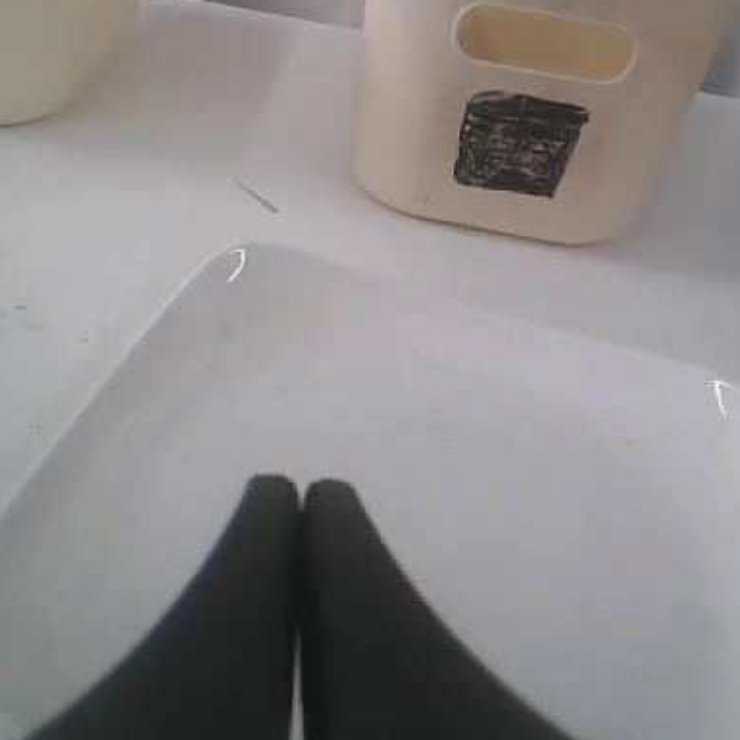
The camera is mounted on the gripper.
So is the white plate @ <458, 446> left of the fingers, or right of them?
Right.
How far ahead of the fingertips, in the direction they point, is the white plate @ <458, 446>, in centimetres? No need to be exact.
~22 centimetres.
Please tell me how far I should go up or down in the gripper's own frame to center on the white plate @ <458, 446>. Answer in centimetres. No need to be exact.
11 centimetres down.
